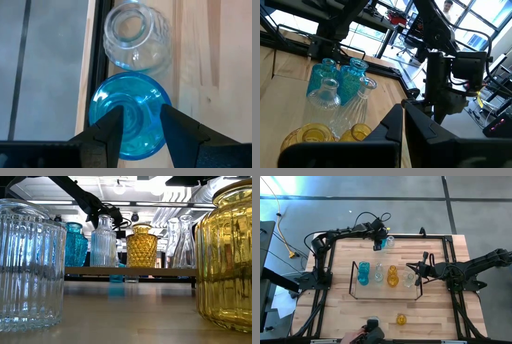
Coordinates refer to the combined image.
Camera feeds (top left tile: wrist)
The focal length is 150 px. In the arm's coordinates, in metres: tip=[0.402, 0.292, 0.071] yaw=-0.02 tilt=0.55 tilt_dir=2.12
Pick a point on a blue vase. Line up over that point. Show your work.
Blue vase: pixel (130, 112)
Going straight down, the gripper lands at: (145, 111)
Offset right in the image ≈ -0.010 m
Offset up in the image ≈ 0.000 m
Image right, in the arm's axes = (cos(yaw), sin(yaw)) = (cos(-0.02), sin(-0.02)) = (1.000, -0.020)
Image up, in the arm's axes = (-sin(yaw), cos(yaw)) = (0.020, 1.000)
Move = offset right × image right + offset up × image up = -0.010 × (1.000, -0.020) + 0.000 × (0.020, 1.000) = (-0.010, 0.000) m
New position = tip + move = (0.402, 0.292) + (-0.010, 0.000) = (0.392, 0.292) m
Length of the move = √((-0.010)² + 0.000²) = 0.010 m
Lined up already (within 0.02 m)? 0.010 < 0.02, so yes
